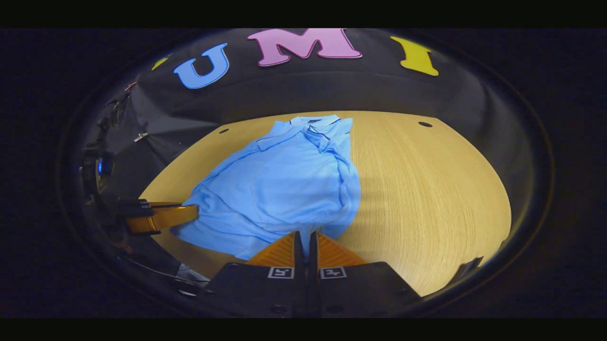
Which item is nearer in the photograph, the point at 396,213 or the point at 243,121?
the point at 396,213

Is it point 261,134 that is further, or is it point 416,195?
point 261,134

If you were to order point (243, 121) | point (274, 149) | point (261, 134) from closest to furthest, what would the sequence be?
point (274, 149), point (261, 134), point (243, 121)

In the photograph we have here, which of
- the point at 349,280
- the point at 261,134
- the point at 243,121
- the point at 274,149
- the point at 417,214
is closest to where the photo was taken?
the point at 349,280

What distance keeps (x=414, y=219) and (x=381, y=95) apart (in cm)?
56.6

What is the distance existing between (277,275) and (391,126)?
53.8 cm

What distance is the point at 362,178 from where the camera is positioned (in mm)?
254

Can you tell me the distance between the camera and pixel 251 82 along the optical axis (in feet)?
1.45

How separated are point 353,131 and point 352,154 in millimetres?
131

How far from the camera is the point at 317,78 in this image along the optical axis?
0.41 m

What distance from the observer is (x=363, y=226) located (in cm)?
18.8

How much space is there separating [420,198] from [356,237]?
0.15 m

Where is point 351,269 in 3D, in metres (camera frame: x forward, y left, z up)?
(0.067, -0.029, -0.061)

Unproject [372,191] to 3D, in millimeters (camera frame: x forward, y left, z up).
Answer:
(229, -120, -19)

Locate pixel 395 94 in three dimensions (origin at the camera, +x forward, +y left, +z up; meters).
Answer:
(0.376, -0.389, 0.426)

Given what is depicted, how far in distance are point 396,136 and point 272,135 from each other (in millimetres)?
401

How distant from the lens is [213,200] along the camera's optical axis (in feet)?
0.79

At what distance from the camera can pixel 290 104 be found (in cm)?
56.7

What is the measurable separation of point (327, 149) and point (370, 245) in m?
0.25

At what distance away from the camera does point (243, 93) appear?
1.647 feet

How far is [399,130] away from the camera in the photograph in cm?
36.1

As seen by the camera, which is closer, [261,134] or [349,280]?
[349,280]

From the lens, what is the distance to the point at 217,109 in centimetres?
57.6
